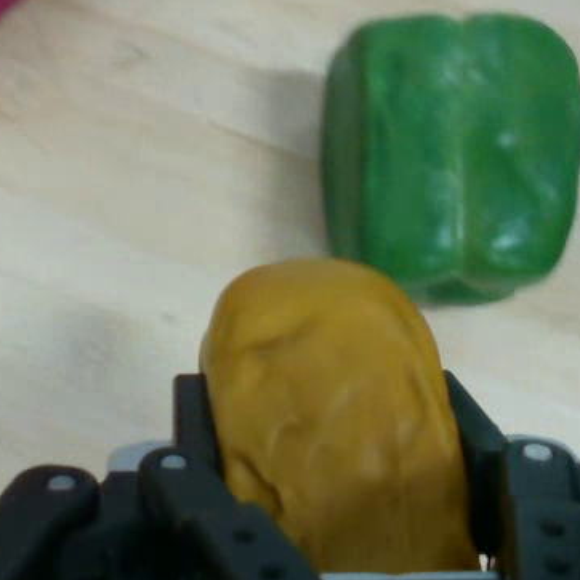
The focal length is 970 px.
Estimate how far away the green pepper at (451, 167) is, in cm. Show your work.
Physical size: about 8.0 cm
Edges: (451, 18), (451, 302)
Apparent size = 302 - 18 = 284 px
Distance = focal length * physical size / apparent size = 970 * 8.0 / 284 = 27.3 cm
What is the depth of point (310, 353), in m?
0.17
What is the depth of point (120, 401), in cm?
29.5
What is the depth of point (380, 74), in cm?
26.5
